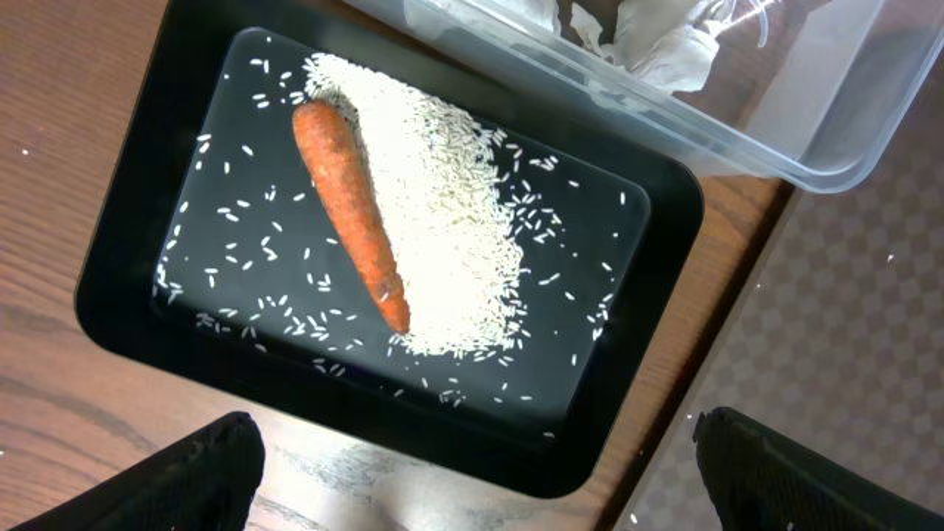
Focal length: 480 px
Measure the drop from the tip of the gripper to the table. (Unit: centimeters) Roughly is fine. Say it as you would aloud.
Eighteen centimetres
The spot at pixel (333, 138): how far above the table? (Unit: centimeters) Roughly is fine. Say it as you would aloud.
Three centimetres
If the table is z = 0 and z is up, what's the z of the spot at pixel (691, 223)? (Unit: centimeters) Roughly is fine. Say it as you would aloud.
Three centimetres
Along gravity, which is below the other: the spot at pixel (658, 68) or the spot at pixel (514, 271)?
The spot at pixel (514, 271)
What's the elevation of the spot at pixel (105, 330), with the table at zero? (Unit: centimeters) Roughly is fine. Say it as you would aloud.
Four centimetres
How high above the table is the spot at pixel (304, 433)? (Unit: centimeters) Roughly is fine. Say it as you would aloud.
Zero centimetres
